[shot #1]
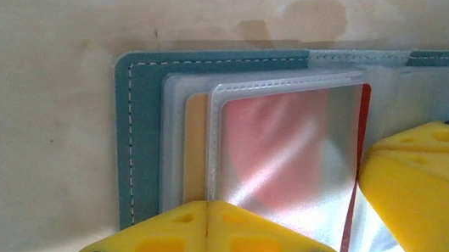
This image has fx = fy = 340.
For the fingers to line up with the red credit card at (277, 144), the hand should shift 22 mm to the right.
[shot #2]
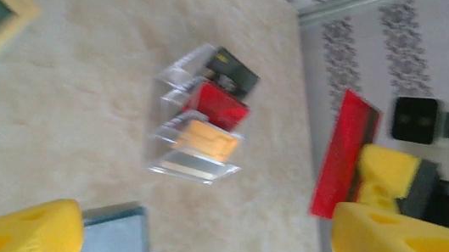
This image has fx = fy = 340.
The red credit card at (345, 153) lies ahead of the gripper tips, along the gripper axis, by 115 mm.
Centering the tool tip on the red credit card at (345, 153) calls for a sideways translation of 94 mm to the right.
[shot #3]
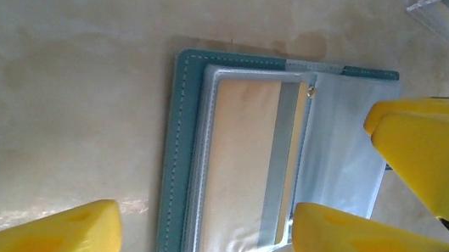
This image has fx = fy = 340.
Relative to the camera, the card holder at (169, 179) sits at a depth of 137 mm.
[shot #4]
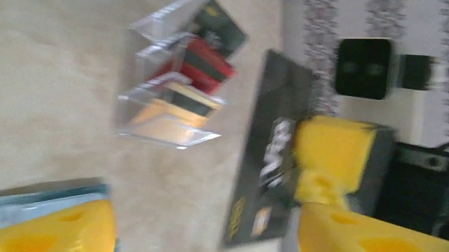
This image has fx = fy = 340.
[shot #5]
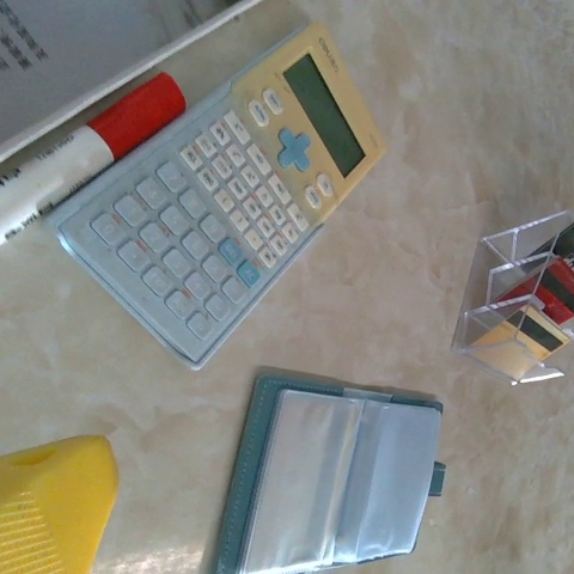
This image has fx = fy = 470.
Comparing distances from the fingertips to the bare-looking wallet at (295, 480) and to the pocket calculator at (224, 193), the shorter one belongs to the pocket calculator.
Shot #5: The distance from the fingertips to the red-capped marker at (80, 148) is 143 mm.
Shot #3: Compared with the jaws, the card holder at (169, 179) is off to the left.
